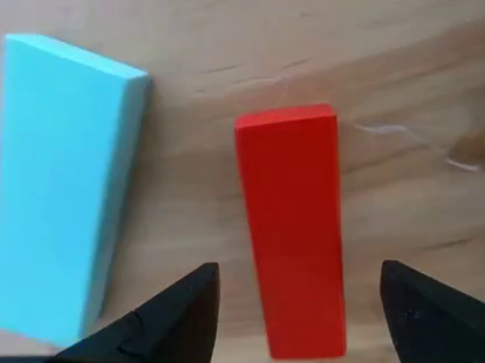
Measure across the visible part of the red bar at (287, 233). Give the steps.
True span ≈ 2.4 cm
Endpoints: (251, 235), (340, 231)
Span in pixels = √((340 - 251)² + (235 - 231)²) = 89 px
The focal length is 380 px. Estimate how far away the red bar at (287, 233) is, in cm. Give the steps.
Distance from the camera = focal length × true span / span in pixels = 380 × 2.4 / 89 = 10.2 cm
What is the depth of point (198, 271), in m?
0.10
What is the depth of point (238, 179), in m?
0.12
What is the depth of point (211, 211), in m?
0.13
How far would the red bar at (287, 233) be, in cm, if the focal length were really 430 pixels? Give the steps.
Distance from the camera = focal length × true span / span in pixels = 430 × 2.4 / 89 = 11.6 cm
